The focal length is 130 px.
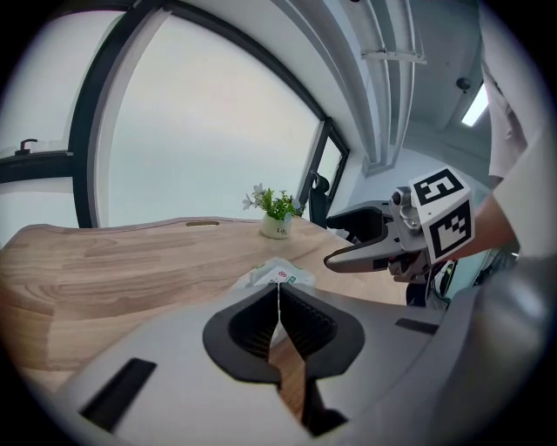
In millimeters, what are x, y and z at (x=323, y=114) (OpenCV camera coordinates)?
(483, -1142, 1140)

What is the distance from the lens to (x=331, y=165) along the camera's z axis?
1795 mm

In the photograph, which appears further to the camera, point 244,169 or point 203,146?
point 244,169

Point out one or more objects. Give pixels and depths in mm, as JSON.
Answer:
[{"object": "pack", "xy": [280, 273], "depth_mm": 260}]

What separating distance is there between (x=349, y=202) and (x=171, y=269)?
2.464 metres

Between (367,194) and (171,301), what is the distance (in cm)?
341.7

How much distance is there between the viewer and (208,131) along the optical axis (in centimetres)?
60.0

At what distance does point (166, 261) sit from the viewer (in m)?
0.228

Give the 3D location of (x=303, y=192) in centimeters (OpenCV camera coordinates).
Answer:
(28.6, -33.1, 146.1)

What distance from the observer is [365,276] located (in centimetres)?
41.3

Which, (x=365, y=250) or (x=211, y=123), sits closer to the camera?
(x=365, y=250)

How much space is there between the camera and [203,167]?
2.213 ft

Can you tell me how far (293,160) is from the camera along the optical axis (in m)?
1.216

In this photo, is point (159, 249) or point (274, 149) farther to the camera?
point (274, 149)

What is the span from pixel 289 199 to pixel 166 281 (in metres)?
0.450

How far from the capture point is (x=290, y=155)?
114.8 cm

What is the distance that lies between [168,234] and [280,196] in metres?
0.416

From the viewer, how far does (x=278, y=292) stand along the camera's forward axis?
100 mm
